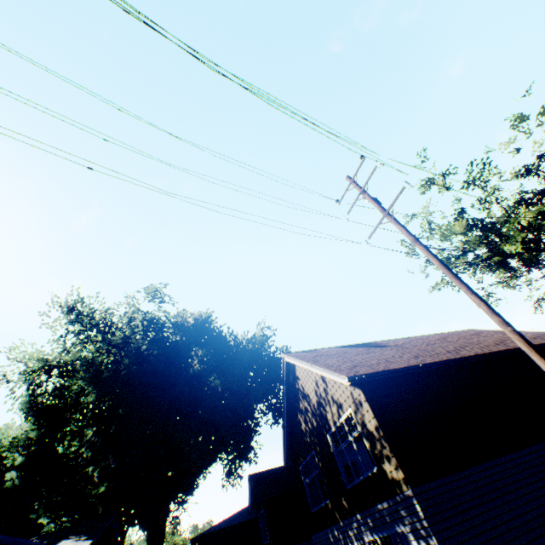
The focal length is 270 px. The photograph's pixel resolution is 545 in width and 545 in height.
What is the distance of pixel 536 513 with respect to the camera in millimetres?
8102

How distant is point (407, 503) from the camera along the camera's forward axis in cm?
804

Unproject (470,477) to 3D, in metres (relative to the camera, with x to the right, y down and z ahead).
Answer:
(6.17, 6.38, 8.49)

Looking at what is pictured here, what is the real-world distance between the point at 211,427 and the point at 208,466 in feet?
12.5

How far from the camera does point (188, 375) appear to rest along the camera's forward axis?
28969 mm

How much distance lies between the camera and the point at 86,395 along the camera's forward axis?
24.2 m

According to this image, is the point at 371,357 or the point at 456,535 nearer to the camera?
the point at 456,535

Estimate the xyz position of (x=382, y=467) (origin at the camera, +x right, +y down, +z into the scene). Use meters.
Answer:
(3.65, 6.47, 9.02)

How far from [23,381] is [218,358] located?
17.4m

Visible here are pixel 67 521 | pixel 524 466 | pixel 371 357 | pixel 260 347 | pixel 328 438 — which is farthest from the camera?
pixel 260 347

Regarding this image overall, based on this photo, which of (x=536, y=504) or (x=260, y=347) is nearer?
(x=536, y=504)

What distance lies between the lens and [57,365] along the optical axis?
22.1 m

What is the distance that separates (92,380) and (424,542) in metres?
24.5

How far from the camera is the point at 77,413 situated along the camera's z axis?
23641 millimetres

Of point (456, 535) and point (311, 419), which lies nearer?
point (456, 535)

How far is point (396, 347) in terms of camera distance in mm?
15773

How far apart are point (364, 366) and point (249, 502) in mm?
24170

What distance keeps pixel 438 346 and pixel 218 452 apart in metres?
25.6

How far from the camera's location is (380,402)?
9.81m

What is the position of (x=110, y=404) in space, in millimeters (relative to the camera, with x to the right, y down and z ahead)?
(-15497, 12650, 26031)

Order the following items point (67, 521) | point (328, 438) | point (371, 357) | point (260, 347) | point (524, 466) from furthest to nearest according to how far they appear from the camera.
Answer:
point (260, 347)
point (67, 521)
point (371, 357)
point (328, 438)
point (524, 466)

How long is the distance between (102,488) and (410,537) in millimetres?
24144

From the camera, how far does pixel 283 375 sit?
1648cm
